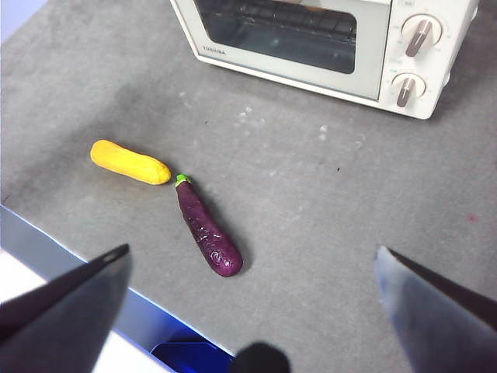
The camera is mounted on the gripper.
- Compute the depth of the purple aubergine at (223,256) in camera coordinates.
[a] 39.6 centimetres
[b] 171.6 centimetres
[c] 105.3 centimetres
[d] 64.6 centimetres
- a
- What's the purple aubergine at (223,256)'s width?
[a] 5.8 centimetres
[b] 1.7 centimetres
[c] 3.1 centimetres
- c
